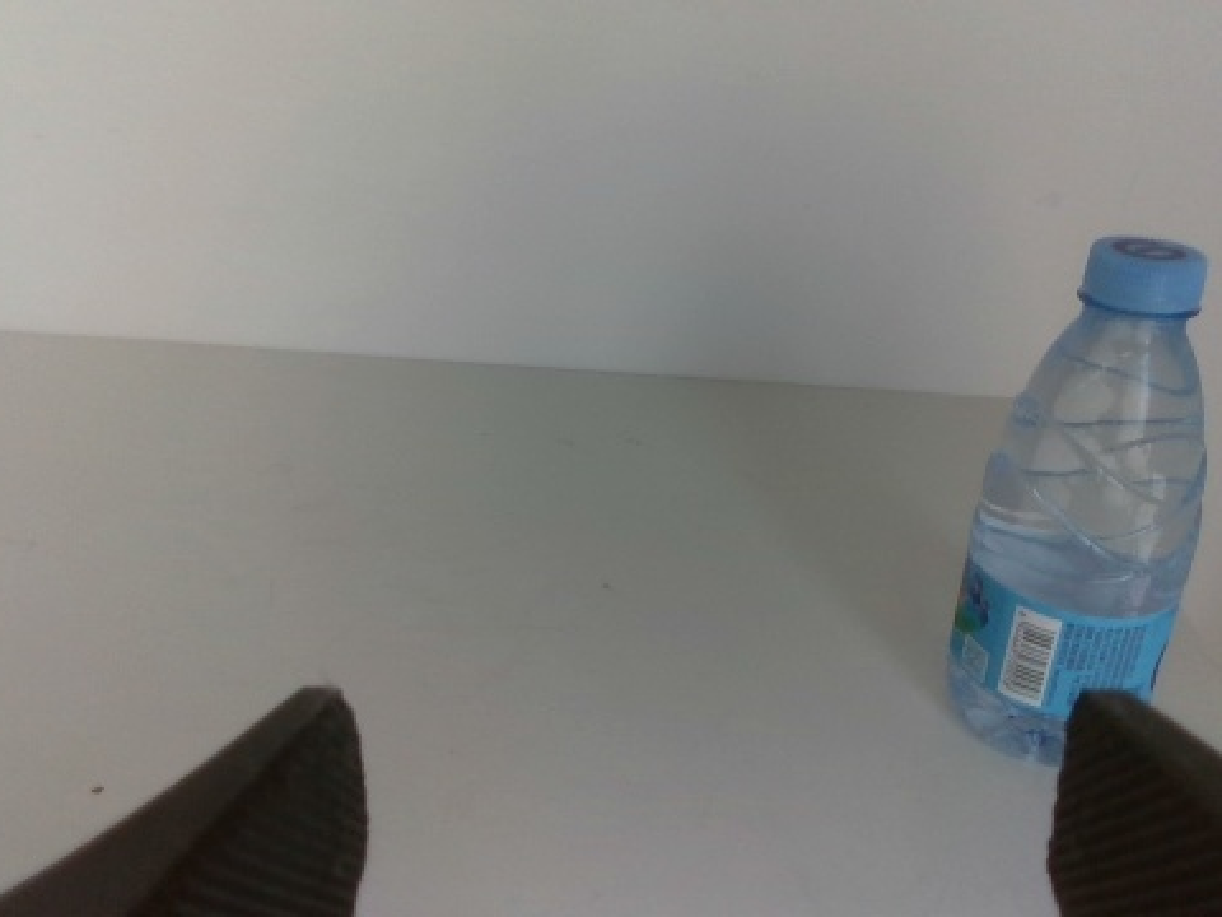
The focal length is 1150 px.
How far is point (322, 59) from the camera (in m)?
0.570
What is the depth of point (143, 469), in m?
0.514
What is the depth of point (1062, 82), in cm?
56.7
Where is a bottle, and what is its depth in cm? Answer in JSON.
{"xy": [1083, 536], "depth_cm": 33.8}
